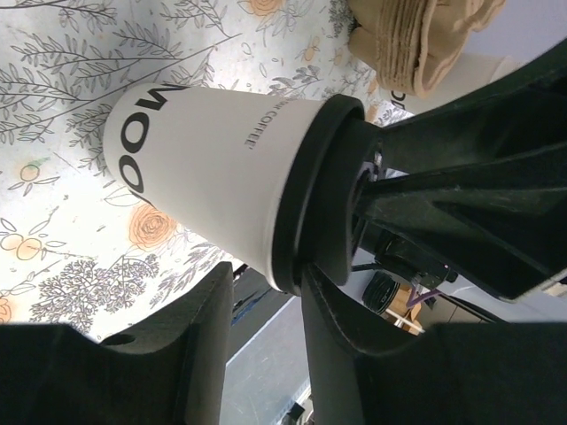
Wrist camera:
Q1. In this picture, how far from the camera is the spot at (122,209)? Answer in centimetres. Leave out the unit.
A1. 22.8

